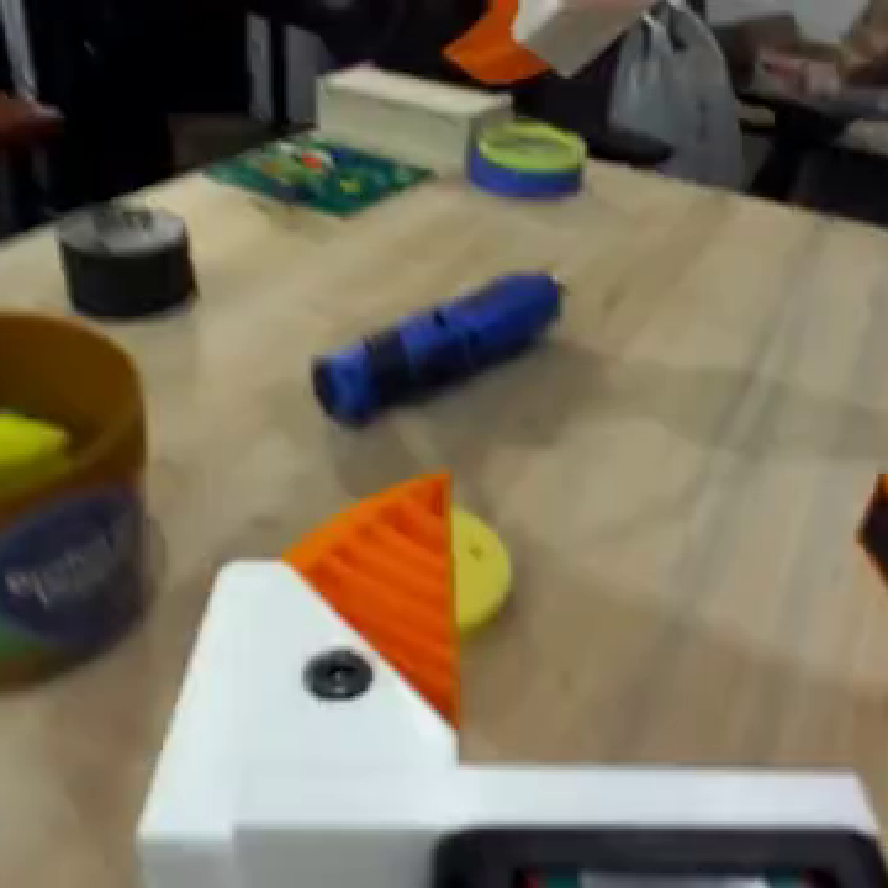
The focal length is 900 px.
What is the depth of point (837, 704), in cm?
38.1
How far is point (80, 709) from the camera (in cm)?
34.8
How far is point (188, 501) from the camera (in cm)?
45.5
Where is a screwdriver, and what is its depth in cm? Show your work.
Location: (440, 344)
Edge pixels: (424, 309), (456, 384)
Apparent size = sqrt((456 - 424)**2 + (384 - 309)**2) = 82 px
True size ~ 5.0 cm
Depth = focal length * true size / apparent size = 900 * 5.0 / 82 = 54.9 cm
